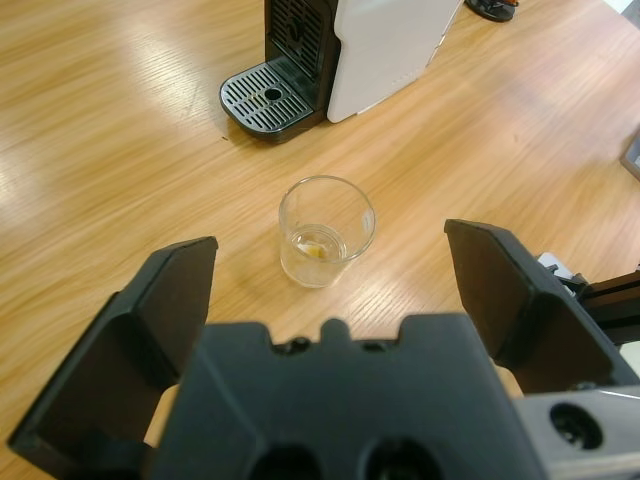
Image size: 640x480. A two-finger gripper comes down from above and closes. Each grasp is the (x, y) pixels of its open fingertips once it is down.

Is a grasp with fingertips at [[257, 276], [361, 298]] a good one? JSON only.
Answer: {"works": false, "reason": "slips"}

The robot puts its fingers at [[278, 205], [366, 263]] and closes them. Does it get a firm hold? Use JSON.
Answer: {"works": true}

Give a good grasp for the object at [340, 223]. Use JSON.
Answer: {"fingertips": [[271, 209], [374, 251]]}

